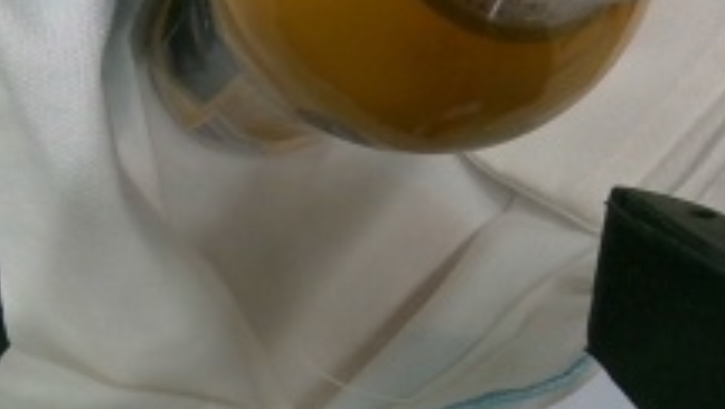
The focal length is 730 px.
The camera is separated from the surface at <166, 232> by 14.7 centimetres.
From the lens, the surface at <364, 8> is about 8.7 centimetres away.
Measured in 3D, the distance from the surface at <132, 142> to the surface at <78, 313> is 5.1 centimetres.
The surface at <552, 246> sits 20.7 centimetres from the camera.
Relative to the camera, the surface at <132, 142> sits at a depth of 17.8 centimetres.
